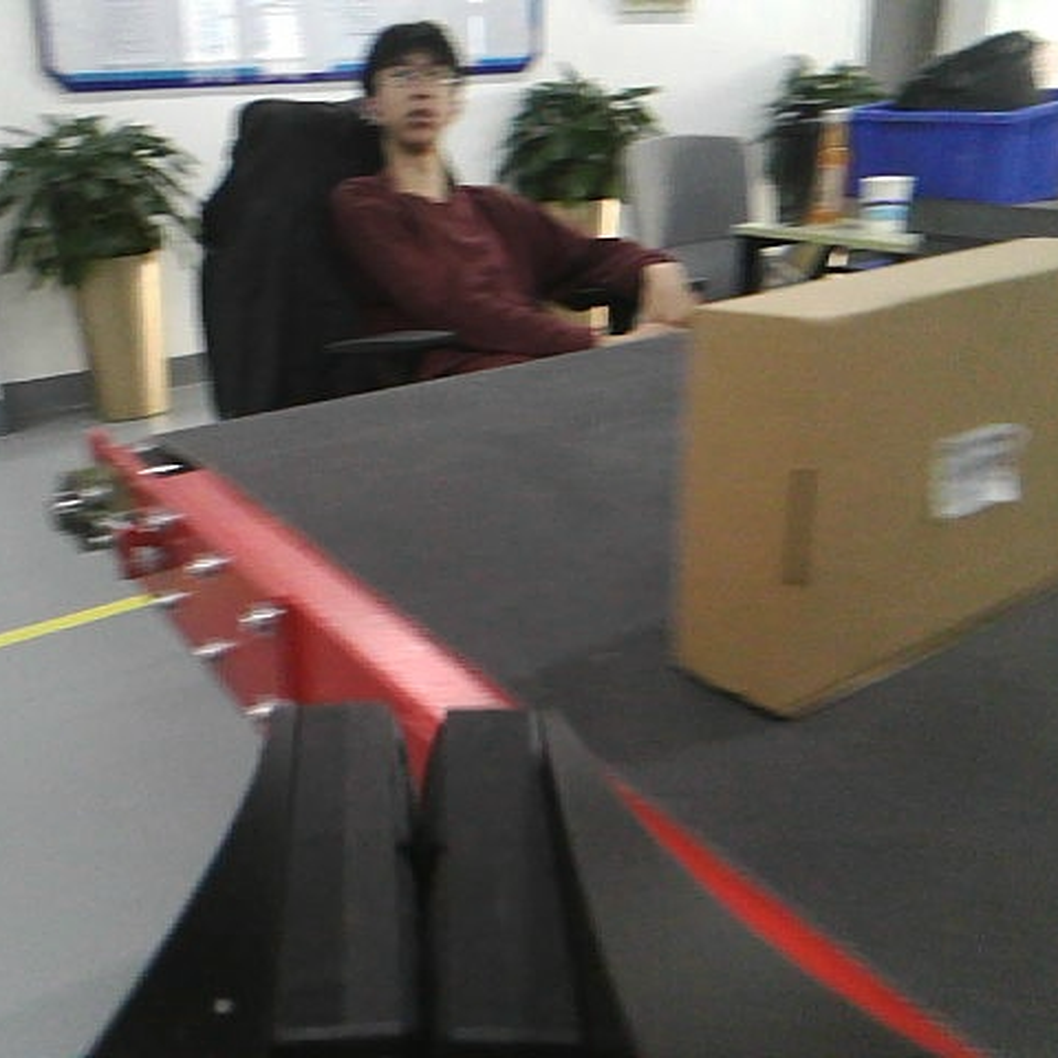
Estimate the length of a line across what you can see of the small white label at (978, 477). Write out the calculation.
Physical span ≈ 4.1 cm
Edges: (978, 428), (978, 512)
Span in the image = 512 − 428 = 84 px
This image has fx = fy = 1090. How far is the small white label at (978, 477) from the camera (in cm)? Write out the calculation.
Distance = focal length × physical span / span in the image = 1090 × 4.1 / 84 = 53.2 cm
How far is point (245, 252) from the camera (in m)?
1.883
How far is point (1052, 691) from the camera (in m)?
0.497
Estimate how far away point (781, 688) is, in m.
0.474
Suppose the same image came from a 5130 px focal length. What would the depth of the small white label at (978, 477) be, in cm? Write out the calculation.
Distance = focal length × physical span / span in the image = 5130 × 4.1 / 84 = 250.4 cm
